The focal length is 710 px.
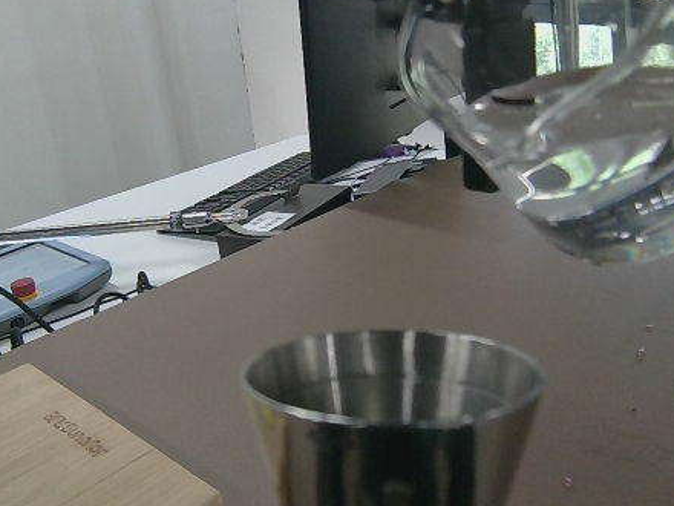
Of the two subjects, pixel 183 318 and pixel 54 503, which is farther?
pixel 183 318

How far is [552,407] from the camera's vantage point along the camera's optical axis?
45.5 centimetres

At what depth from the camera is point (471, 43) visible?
0.438ft

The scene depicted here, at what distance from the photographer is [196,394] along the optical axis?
1.665 ft

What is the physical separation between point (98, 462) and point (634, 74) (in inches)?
15.04

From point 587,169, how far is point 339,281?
534 mm

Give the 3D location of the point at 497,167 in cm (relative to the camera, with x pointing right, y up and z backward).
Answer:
(3.3, 1.8, -14.9)

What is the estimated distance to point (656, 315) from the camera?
21.75 inches

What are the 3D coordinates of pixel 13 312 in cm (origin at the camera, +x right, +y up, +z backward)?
(-38.9, -7.1, -85.1)

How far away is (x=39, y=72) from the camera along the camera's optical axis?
8.223 feet

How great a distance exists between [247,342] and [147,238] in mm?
586

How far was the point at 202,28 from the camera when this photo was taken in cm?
234.5

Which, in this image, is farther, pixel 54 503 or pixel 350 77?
pixel 350 77

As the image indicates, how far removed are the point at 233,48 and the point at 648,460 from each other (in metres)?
2.118

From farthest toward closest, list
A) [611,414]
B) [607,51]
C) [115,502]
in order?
1. [611,414]
2. [115,502]
3. [607,51]

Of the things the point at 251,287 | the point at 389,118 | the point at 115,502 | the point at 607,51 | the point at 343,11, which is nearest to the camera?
the point at 607,51

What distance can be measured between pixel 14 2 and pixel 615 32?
2683 mm

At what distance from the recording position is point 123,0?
2.424 metres

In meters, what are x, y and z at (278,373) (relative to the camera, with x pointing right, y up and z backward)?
(-0.013, -0.027, -0.159)

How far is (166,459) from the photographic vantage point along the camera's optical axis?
1.360 feet

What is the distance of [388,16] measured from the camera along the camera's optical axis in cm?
96.9

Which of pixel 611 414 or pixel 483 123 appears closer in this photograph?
pixel 483 123
